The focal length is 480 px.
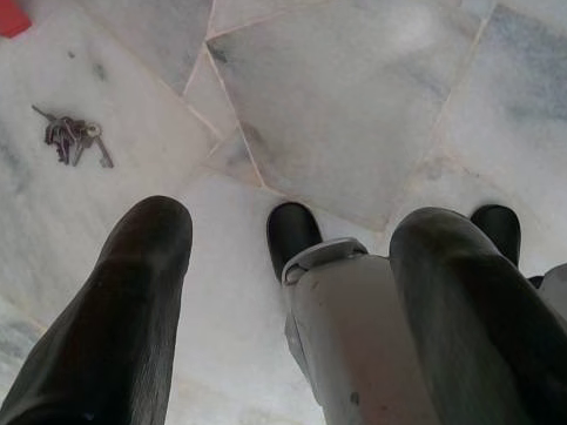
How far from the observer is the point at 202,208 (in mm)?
640

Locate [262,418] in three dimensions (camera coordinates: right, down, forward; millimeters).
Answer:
(-30, 286, 658)

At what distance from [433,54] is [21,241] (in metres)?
0.61

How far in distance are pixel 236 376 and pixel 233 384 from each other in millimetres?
13

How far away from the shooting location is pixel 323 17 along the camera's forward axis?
0.63 metres

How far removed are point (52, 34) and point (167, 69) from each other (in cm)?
16.3

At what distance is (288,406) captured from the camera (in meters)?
0.66

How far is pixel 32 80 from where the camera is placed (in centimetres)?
62.4

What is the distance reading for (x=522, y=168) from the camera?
654 millimetres

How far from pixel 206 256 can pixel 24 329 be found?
27.6 cm

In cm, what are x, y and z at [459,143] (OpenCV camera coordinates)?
(23.3, -9.2, 64.8)

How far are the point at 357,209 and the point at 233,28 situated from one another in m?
0.29

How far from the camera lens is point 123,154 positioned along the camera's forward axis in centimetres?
63.2

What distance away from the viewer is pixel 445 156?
25.53 inches

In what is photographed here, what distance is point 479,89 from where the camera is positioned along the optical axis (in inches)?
25.42

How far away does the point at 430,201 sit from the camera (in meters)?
0.65

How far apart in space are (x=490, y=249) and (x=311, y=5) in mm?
615

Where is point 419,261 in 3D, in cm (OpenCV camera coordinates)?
(2.5, 0.9, 9.1)
